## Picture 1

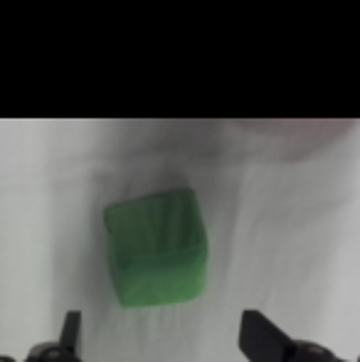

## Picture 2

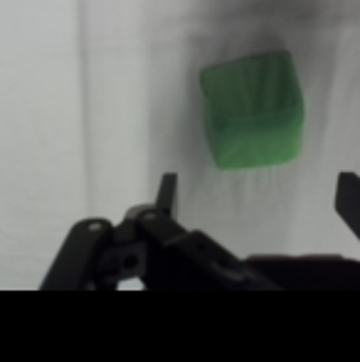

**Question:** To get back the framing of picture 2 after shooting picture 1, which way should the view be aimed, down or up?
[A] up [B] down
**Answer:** [B]

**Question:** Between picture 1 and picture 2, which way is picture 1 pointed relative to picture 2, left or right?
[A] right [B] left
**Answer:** [A]

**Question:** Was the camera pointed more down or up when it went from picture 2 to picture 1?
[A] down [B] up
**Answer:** [B]

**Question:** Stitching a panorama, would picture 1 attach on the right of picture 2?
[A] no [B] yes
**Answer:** [B]

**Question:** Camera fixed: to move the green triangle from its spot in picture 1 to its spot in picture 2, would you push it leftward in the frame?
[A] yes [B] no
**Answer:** [B]

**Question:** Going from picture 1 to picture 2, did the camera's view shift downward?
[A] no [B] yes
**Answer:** [B]

